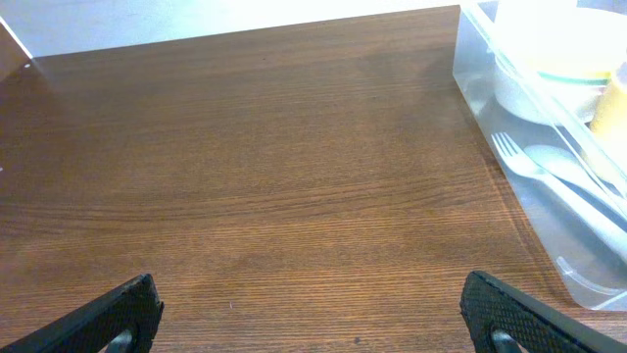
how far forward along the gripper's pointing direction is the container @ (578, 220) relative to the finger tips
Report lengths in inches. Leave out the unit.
3.5

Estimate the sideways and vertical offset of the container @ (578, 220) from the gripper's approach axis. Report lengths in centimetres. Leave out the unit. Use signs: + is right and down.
[+16.0, +3.5]

